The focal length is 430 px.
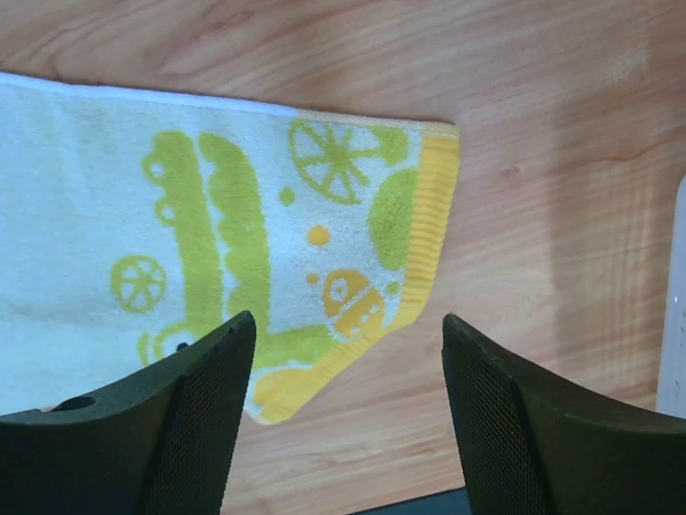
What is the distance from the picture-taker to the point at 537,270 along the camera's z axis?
0.796 feet

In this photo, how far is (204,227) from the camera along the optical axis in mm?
220

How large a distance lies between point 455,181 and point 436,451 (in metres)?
0.218

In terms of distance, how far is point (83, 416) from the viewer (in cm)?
6.0

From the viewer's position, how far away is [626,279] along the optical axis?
24.8 centimetres

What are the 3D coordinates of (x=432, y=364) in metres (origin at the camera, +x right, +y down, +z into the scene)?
(0.058, 0.069, 0.277)

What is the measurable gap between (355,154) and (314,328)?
10.4 cm

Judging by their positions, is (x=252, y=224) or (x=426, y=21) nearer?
(x=426, y=21)

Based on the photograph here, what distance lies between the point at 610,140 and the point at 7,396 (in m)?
0.380

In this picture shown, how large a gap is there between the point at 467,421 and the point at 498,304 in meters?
0.155

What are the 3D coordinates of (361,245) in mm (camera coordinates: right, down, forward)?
(10, -6, 225)

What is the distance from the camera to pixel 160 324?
0.246m

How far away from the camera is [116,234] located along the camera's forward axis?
219 millimetres

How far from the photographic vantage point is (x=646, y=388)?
0.976ft

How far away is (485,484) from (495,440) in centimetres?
1.4

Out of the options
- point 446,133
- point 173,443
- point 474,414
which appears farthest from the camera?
point 446,133

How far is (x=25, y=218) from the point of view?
21.3 cm

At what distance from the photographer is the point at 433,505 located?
0.358 metres

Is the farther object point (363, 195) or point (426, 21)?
point (363, 195)

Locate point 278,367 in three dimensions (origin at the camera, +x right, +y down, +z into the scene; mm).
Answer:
(-40, 68, 267)

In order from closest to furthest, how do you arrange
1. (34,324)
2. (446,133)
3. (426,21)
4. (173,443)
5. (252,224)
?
(173,443), (426,21), (446,133), (252,224), (34,324)

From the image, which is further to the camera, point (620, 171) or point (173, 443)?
point (620, 171)

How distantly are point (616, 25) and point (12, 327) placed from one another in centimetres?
34.1
